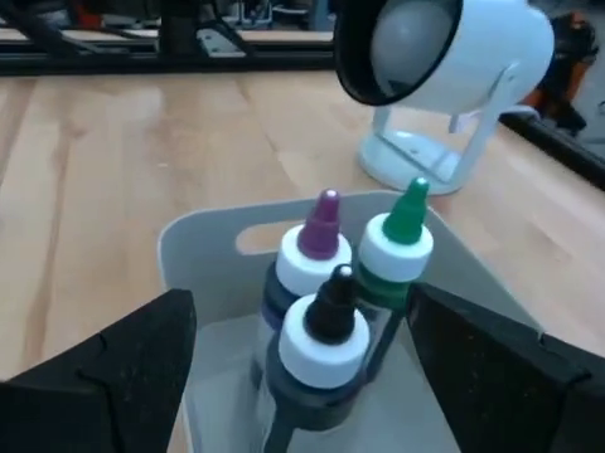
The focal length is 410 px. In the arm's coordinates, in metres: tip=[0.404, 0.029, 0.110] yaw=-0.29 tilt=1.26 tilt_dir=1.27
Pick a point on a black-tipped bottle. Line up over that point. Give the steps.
Black-tipped bottle: pixel (314, 379)
Where the gripper would land: (295, 347)
Error right in the picture ~ 0.006 m
Error up in the picture ~ -0.005 m
Picture right, in the arm's axes = (cos(yaw), sin(yaw)) = (cos(-0.29), sin(-0.29)) = (0.958, -0.286)
Picture up, in the arm's axes = (-sin(yaw), cos(yaw)) = (0.286, 0.958)
Move = error right * picture right + error up * picture up = 0.006 * (0.958, -0.286) + (-0.005) * (0.286, 0.958) = (0.004, -0.007) m
Goal = tip + move = (0.404, 0.029) + (0.004, -0.007) = (0.408, 0.022) m
Length of the move = sqrt(0.004**2 + (-0.007)**2) = 0.008 m
Lined up before the move (within 0.02 m)? 0.008 < 0.02, so yes
